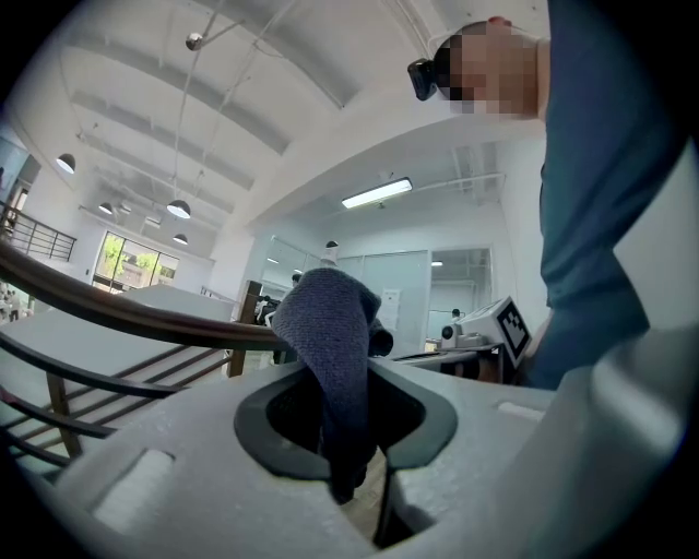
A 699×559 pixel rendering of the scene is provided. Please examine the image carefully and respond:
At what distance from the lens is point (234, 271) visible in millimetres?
2910

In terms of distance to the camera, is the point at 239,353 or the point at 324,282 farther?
the point at 239,353

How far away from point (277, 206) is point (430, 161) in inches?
92.71

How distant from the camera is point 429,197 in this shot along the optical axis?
2748 millimetres

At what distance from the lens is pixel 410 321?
238.0 centimetres

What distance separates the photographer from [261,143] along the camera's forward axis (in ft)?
7.55

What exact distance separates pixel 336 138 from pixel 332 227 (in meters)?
2.70

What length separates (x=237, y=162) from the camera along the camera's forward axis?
269.9 cm

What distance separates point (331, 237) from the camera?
156.30 inches

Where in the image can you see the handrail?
(109, 310)

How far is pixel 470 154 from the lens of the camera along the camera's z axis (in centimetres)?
163.0

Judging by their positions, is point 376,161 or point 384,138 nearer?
point 384,138

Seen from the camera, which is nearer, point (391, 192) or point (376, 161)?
point (376, 161)

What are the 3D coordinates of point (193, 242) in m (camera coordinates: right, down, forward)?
(-5.385, -1.207, 4.519)

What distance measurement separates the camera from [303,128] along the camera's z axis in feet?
6.82

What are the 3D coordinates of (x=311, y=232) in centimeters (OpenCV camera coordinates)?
(-82.8, -107.1, 378.4)

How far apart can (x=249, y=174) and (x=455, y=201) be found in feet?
14.08

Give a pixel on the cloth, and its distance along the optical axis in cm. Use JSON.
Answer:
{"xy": [328, 348], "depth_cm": 8.3}

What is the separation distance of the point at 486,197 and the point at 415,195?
1.31 meters
